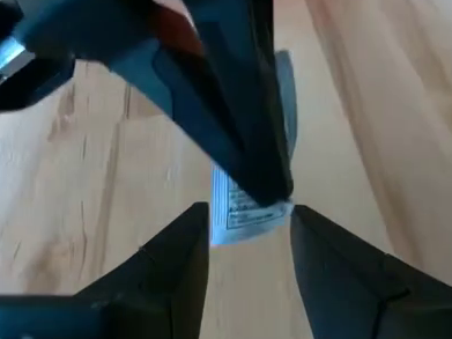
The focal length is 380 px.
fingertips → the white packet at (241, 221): 0.8 cm
